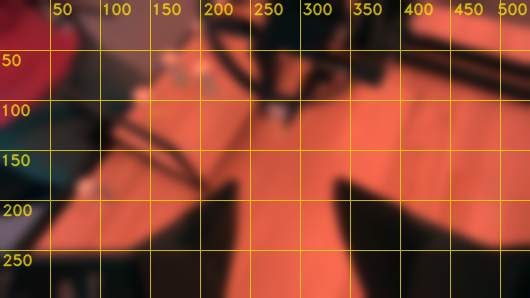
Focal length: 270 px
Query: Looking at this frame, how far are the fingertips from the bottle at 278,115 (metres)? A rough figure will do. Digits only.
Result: 0.20
